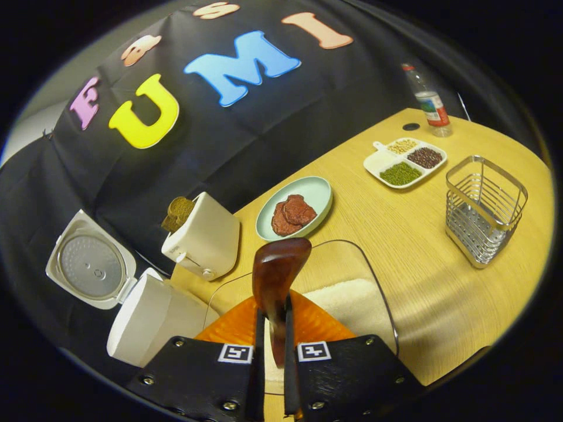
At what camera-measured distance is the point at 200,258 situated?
0.39 metres

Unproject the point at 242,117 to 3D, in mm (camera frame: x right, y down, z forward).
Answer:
(-133, -373, 578)

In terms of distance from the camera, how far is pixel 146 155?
1.944 feet

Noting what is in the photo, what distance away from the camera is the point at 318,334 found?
0.08 metres

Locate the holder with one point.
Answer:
(484, 210)

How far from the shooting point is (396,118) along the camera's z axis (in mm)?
511

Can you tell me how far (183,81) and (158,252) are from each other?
91.1 centimetres

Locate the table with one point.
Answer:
[424,305]

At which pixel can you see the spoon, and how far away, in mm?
[278, 275], 88 mm

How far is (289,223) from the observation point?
420 millimetres

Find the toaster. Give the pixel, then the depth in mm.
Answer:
(204, 237), 394 mm

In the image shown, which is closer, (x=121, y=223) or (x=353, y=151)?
(x=353, y=151)

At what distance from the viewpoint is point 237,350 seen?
0.199 feet

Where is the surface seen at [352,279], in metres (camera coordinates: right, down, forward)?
(0.103, 0.112, 0.242)

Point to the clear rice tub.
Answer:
[342, 299]

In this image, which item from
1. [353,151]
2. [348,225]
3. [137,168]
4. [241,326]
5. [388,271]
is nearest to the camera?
[241,326]

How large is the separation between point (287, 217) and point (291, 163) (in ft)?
1.10

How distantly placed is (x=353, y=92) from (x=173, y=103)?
666mm

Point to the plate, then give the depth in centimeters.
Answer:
(315, 192), 45.8 centimeters

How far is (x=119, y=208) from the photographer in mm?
659

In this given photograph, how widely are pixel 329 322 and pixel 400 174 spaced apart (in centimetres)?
33.2

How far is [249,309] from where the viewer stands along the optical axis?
0.11m

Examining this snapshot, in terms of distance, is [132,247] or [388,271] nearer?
[388,271]
